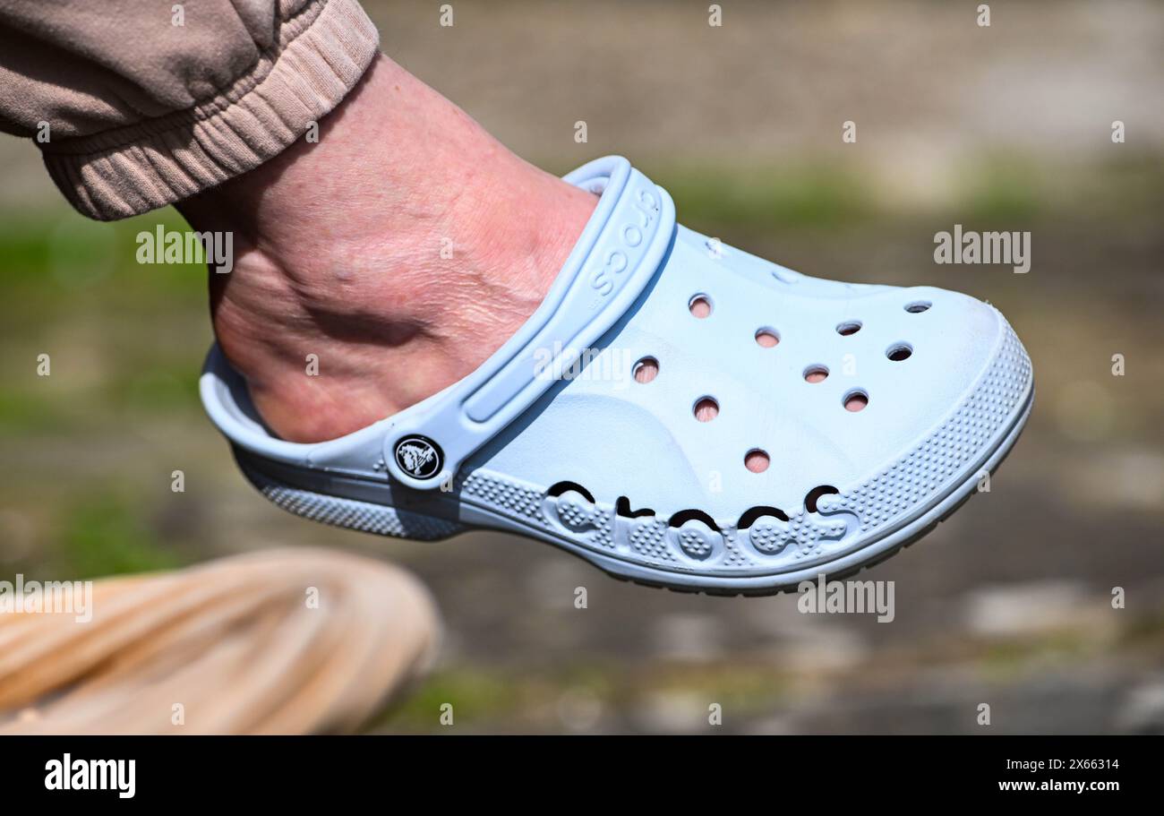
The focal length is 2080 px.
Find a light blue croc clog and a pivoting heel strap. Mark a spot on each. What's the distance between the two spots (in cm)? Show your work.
Light blue croc clog: at (678, 413), depth: about 68.1 cm
Pivoting heel strap: at (547, 330), depth: about 66.7 cm
Difference across the image: about 5.0 cm
Depth difference = 68.1 - 66.7 = 1.4 cm
Distance = sqrt(difference across the image^2 + depth difference^2) = sqrt(5.0^2 + 1.4^2) = 5.2 cm
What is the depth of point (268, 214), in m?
0.654
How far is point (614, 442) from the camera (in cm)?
68.4
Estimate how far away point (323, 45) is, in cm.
62.7
